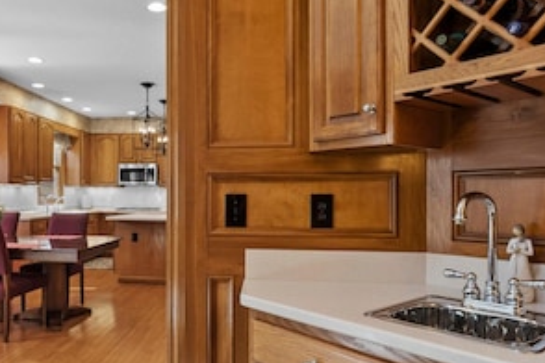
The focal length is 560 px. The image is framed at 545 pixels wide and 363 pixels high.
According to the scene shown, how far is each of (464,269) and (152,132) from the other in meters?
8.10

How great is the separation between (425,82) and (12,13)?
12.9 feet

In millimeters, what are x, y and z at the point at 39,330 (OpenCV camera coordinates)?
(-1984, 1271, 4536)

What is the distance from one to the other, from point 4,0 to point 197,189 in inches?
123

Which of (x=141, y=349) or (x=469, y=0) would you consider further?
(x=141, y=349)

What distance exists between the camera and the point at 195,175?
198 centimetres

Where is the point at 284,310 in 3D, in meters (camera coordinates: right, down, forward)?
(0.03, 0.35, 1.54)

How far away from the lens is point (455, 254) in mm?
1929

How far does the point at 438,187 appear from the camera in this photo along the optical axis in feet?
6.44

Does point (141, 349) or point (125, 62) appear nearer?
point (141, 349)

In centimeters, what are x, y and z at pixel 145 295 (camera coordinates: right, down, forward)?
(-145, 129, 620)

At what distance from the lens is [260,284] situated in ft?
6.08

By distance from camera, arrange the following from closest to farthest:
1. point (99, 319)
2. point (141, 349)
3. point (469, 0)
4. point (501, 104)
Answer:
point (469, 0) → point (501, 104) → point (141, 349) → point (99, 319)

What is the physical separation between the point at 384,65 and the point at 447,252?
67 cm

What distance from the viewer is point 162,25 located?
4940 millimetres

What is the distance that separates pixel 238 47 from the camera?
198cm

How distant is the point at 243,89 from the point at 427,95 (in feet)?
2.06

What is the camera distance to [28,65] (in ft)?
20.1

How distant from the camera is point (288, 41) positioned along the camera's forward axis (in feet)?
6.42

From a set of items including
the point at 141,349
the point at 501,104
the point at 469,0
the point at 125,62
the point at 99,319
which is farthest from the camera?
the point at 125,62

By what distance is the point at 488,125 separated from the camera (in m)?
1.88

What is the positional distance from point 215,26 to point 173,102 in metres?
0.30
